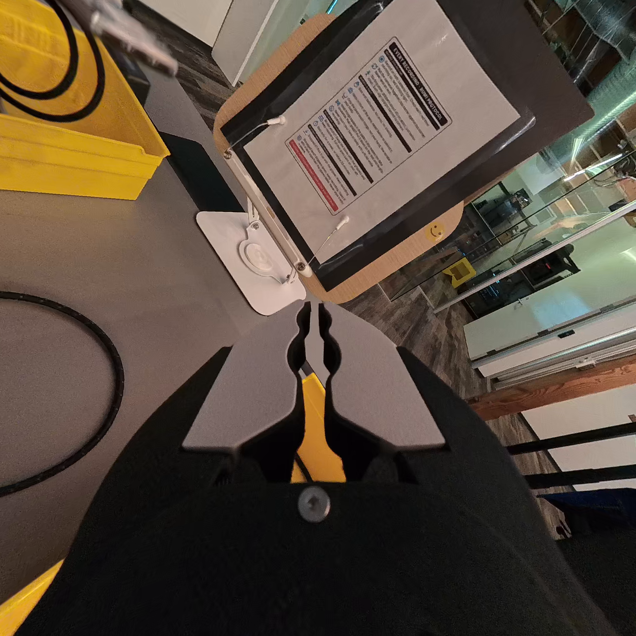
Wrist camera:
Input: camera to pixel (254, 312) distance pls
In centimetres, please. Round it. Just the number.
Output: 46
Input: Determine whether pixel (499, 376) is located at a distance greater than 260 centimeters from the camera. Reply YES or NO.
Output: YES
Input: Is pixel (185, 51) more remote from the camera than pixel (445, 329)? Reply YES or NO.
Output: NO
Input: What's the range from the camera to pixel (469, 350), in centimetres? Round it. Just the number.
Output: 407
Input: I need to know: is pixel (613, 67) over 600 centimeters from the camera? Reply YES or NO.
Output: NO
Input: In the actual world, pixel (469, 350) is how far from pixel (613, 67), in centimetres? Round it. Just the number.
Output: 371
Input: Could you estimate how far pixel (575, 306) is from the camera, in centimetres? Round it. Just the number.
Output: 332
